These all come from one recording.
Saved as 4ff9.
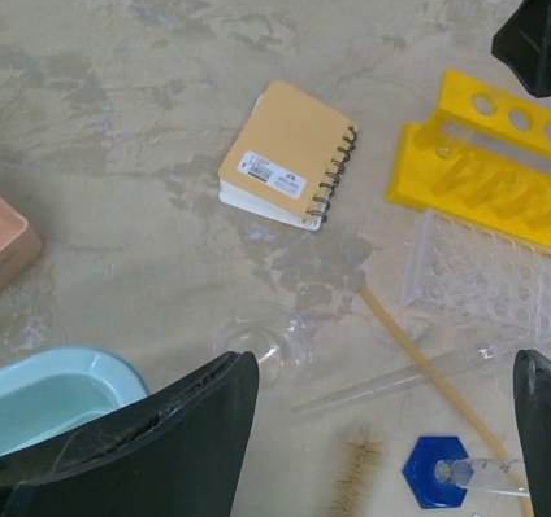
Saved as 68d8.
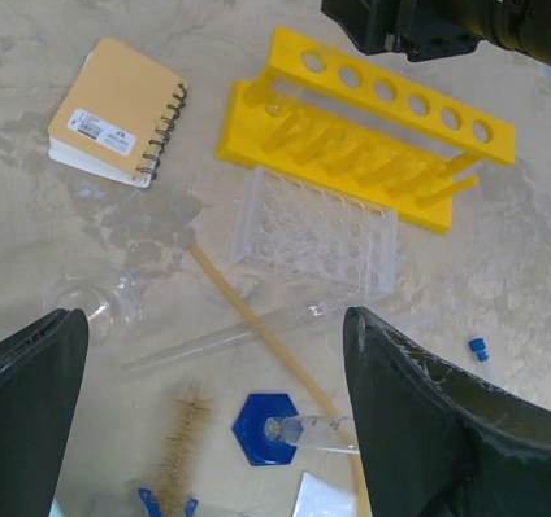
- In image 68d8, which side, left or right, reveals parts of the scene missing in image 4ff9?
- right
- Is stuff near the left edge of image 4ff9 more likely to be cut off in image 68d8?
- yes
